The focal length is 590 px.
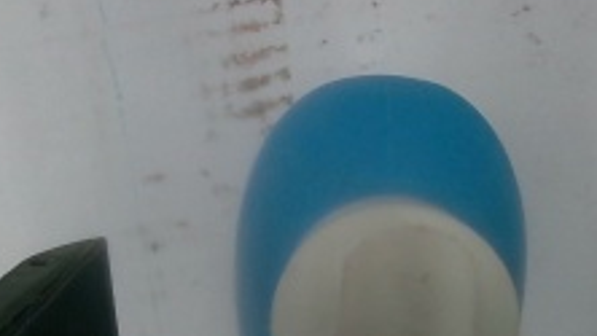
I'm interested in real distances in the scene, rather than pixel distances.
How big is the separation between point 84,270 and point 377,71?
200 millimetres

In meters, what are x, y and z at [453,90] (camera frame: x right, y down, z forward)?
(0.069, -0.034, 0.265)

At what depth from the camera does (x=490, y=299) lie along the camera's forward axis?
0.07 metres

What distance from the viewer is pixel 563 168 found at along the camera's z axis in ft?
0.87

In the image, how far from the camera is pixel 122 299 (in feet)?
0.91

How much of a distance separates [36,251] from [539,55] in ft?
0.82

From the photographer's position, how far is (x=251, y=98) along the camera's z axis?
10.57 inches

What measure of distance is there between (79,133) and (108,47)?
41 mm

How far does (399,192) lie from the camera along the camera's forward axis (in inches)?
3.40

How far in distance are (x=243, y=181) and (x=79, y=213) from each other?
79mm

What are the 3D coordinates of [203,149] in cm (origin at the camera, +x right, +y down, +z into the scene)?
(-4.3, -0.8, 27.1)

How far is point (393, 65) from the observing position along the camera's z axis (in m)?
0.27

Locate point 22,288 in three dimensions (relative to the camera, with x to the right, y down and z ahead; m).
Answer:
(-0.037, 0.016, 0.078)

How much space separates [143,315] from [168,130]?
8.9 centimetres

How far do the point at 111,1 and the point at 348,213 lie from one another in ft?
0.74

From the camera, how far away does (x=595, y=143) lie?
0.26 meters

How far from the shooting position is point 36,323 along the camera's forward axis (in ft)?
0.24

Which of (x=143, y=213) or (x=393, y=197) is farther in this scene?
(x=143, y=213)

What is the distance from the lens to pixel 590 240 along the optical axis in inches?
10.46

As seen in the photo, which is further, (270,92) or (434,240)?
(270,92)

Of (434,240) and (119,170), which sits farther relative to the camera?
(119,170)
